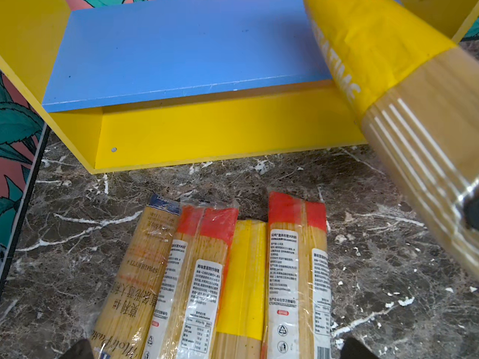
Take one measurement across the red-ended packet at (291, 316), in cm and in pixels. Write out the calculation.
True span ~ 7.5 cm
Endpoints: (267, 316), (330, 316)
Apparent span = 330 - 267 = 63 px
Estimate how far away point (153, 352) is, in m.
0.280
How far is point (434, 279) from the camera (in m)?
0.326
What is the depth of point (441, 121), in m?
0.159
